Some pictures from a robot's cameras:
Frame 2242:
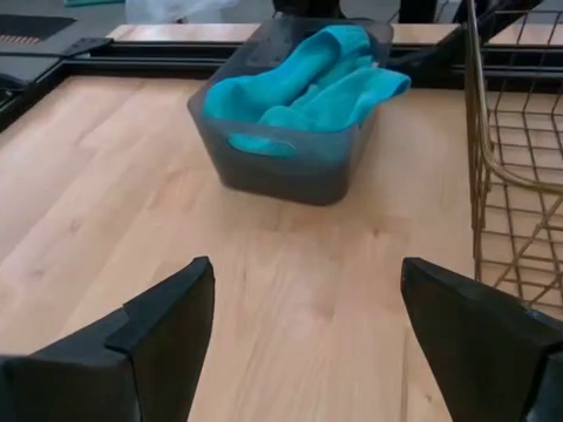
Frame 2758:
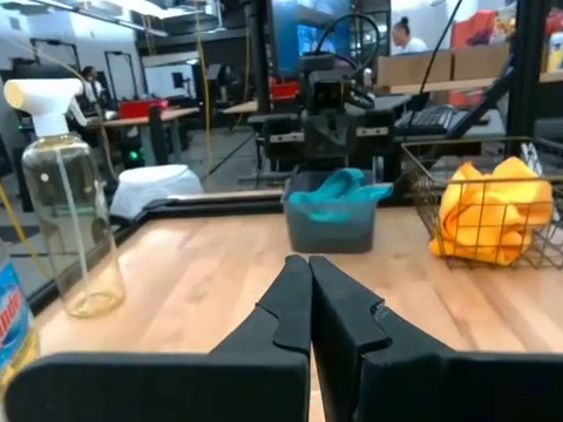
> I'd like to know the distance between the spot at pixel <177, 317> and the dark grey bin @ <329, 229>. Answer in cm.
24.4
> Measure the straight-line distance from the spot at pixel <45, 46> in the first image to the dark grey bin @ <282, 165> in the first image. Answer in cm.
372.2
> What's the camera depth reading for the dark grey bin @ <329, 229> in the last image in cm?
55.4
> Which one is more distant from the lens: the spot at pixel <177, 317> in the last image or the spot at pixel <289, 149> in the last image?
spot at pixel <289, 149> in the last image
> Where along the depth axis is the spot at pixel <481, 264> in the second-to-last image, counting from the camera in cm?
27.1
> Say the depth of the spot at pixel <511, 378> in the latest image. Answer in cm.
3.5
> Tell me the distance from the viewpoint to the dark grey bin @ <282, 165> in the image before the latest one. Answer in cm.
30.3
